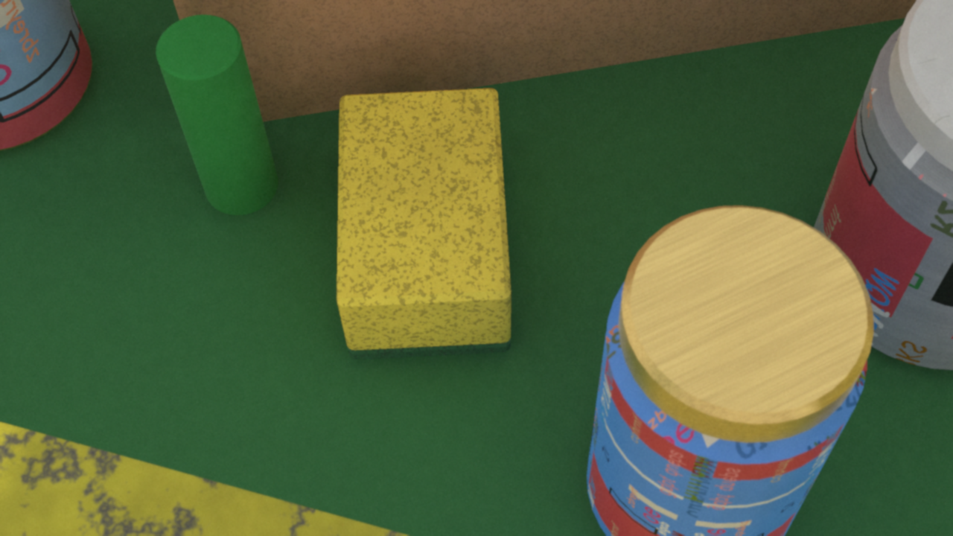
Checking the jar at (725, 376) against the sponge at (422, 225), the farther from the camera turns out to be the sponge.
Seen from the camera, the cylinder at (218, 112) lies at a depth of 16.7 in.
The depth at the spot at pixel (323, 275) is 18.3 in.
The spot at pixel (643, 272) appears at a camera distance of 12.6 in.
When the spot at pixel (832, 207) and the spot at pixel (79, 36) are compared by camera distance, the farther is the spot at pixel (79, 36).
In the real scene, the jar at (725, 376) and the cylinder at (218, 112) are separated by 8.0 in, point to point.
The 3D distance between the spot at pixel (447, 233) and the spot at pixel (36, 33) comes to 6.6 in.
